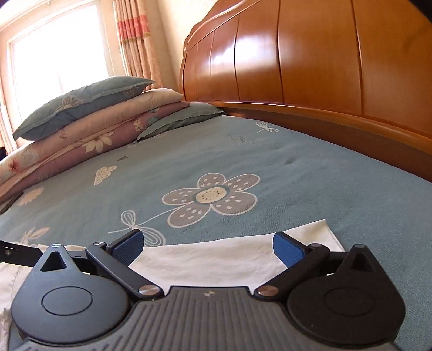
Compare the big printed flower at (213, 197) with the surface at (231, 17): which one is closer to the camera? Tell me briefly.
Answer: Closer: the big printed flower at (213, 197)
What distance is the surface at (368, 194) from the camera at? Tell me briefly.
Answer: Around 20.3 cm.
Find the distance between the surface at (119, 272) and the camera. Tell me briefly.
Answer: I'd estimate 6.7 cm.
At what distance from the camera does the surface at (303, 118) appear? Tell me briefly.
Answer: 44.5 cm.
is the surface at (67, 263) closer than 2 cm to the camera
Answer: no
Give the depth of the surface at (60, 263) relative to the camera. Tell me briefly.
Answer: Roughly 6.8 cm from the viewpoint.
Now find how far the big printed flower at (213, 197) is from the surface at (119, 272). Tell me briefly.
Answer: They're about 23.6 cm apart.
